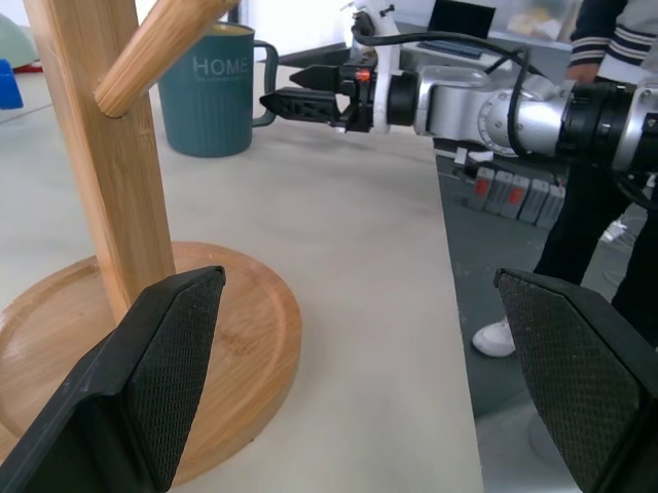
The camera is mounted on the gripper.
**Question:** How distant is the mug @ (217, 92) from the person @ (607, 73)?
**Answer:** 809 millimetres

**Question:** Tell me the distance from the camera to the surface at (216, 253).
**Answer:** 223 millimetres

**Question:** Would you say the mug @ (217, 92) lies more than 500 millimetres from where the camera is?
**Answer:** no

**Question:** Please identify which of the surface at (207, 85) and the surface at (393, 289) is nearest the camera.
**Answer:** the surface at (393, 289)

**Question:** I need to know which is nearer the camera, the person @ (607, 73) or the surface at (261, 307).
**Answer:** the surface at (261, 307)

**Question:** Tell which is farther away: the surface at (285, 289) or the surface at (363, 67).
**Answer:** the surface at (363, 67)

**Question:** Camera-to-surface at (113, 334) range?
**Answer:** 65 millimetres

